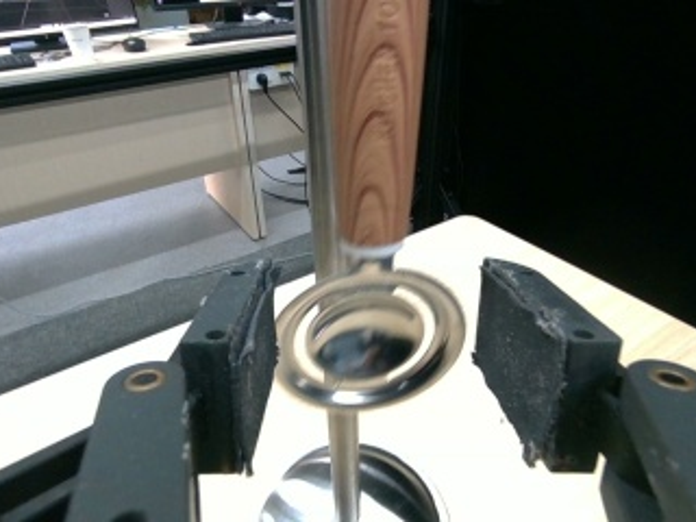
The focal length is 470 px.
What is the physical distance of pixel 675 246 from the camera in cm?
99.1

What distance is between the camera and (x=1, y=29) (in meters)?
1.377

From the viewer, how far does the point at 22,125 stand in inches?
49.72

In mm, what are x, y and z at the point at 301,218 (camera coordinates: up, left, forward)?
(184, 204, 2054)

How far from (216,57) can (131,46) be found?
0.840 feet

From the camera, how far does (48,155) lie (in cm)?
133.4

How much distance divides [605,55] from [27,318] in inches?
69.76

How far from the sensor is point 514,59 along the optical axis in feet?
3.803

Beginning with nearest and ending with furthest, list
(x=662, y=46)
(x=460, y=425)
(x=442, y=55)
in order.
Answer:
(x=460, y=425)
(x=662, y=46)
(x=442, y=55)

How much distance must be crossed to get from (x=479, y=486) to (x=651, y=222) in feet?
2.865

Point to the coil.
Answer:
(370,336)

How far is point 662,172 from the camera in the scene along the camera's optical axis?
96.4 centimetres

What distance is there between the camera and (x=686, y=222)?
0.958m

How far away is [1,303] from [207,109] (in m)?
0.965

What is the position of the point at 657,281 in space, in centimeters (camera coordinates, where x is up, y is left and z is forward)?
(-4.6, -68.3, 104.6)

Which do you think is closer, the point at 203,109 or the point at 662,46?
the point at 662,46

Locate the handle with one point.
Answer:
(377, 120)

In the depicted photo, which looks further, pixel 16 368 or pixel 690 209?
pixel 16 368

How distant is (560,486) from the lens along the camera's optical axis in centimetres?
38.5
